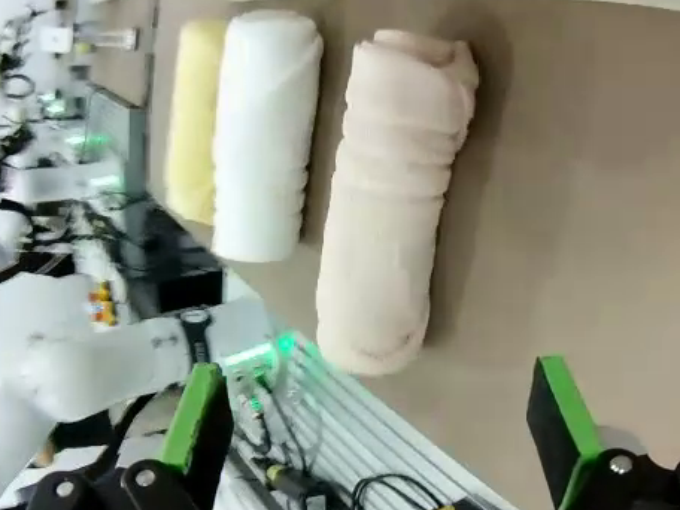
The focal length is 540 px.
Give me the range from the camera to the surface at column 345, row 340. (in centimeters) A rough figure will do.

Approximately 34cm

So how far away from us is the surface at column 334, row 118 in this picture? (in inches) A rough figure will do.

Approximately 17in

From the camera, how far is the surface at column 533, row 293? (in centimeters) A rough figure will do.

Approximately 30cm

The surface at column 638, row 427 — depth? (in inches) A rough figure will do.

Approximately 10in

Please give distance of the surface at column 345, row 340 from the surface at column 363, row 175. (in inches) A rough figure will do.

Approximately 4in

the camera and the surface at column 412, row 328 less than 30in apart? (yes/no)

Yes

